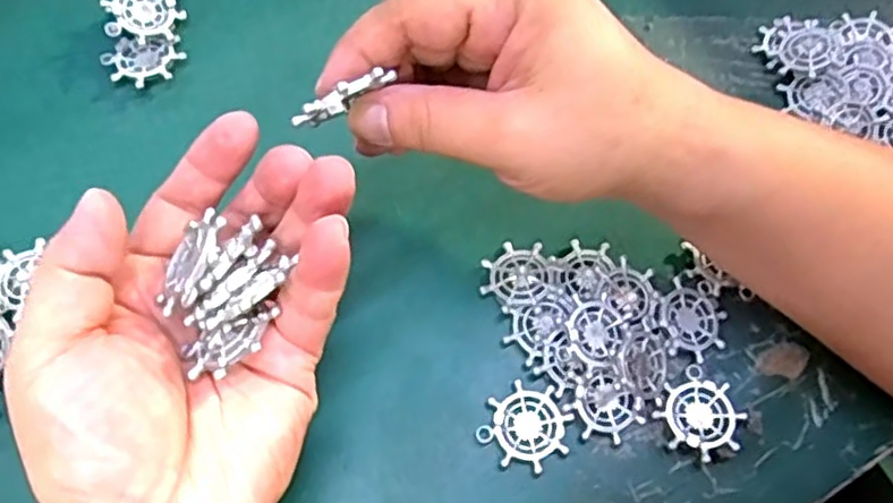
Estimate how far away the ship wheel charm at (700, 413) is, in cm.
27.5
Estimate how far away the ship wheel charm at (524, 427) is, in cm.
27.4
